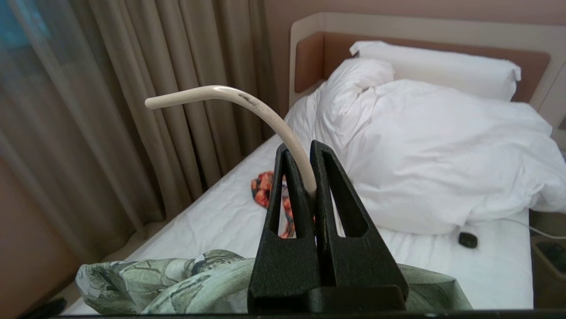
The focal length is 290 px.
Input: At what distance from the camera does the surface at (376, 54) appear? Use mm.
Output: 1441 mm
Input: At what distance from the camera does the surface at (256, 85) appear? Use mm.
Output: 2191 mm
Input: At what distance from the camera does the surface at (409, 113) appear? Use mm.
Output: 1043 mm
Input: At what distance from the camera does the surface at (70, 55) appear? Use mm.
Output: 1332 mm
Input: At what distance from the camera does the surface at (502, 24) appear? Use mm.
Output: 1293 mm
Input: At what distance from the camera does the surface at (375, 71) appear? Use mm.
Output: 1198 mm
